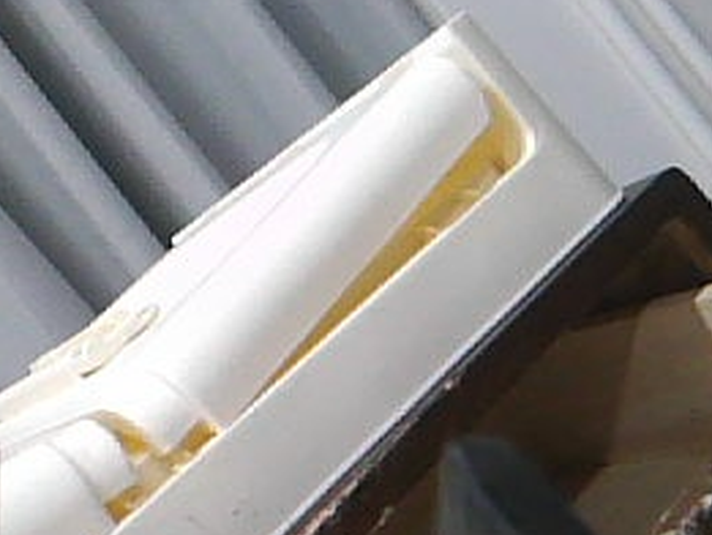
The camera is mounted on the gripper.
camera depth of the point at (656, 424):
17.1 in
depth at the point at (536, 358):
14.1 in
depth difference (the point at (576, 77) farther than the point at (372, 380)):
31.8 in
